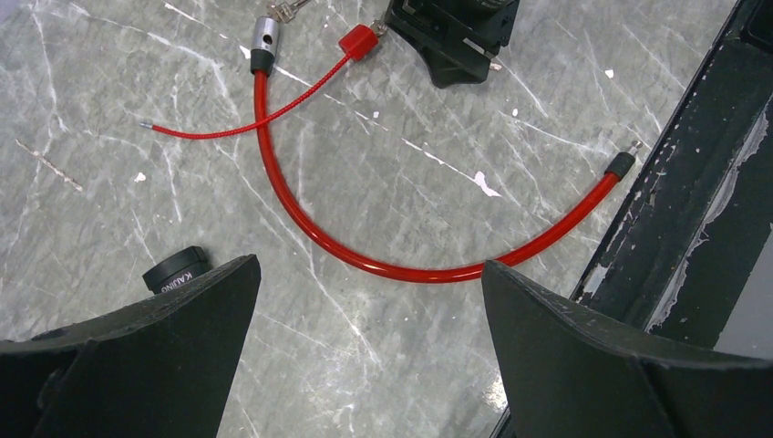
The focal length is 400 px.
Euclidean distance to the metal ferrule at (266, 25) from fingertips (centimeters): 37
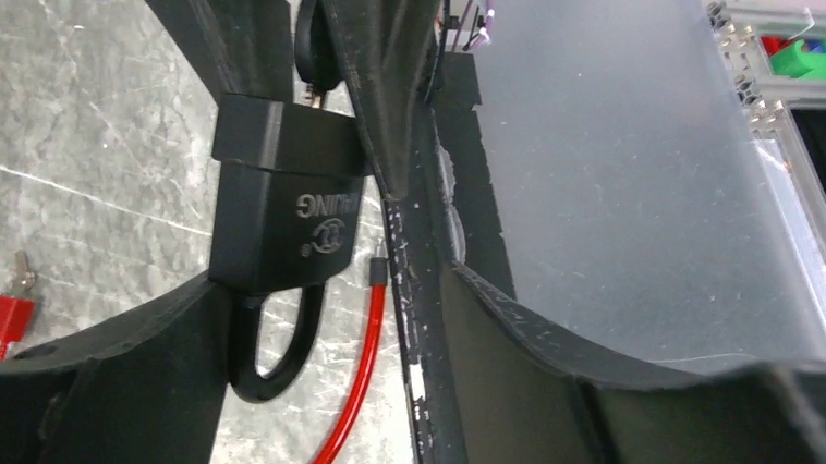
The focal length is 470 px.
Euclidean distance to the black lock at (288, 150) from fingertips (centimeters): 5
